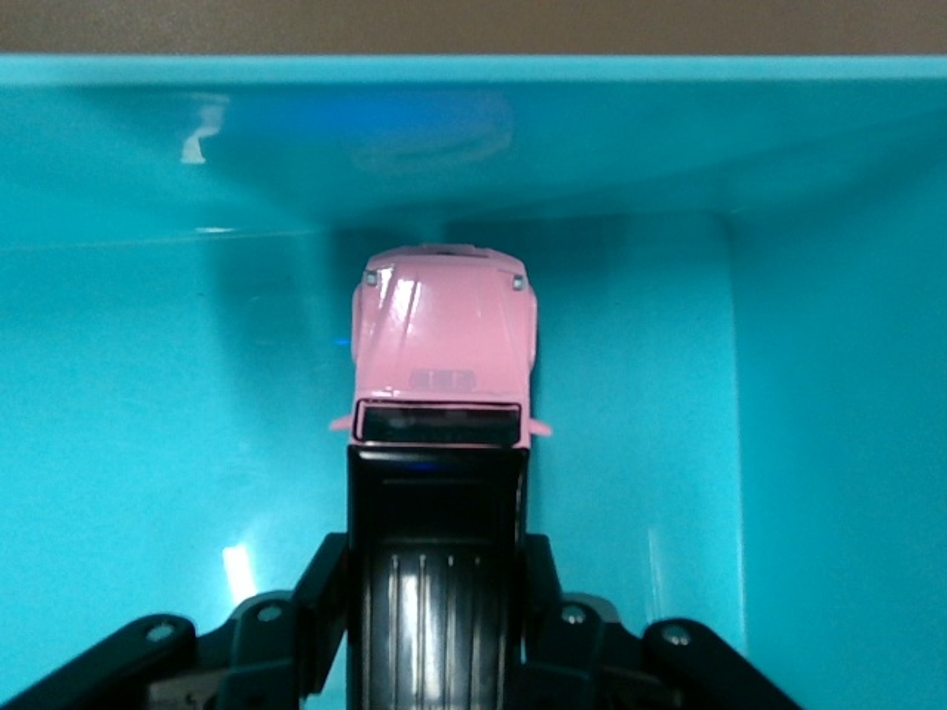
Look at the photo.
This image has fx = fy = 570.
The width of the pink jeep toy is 5.0 centimetres.
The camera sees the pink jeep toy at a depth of 15.3 centimetres.
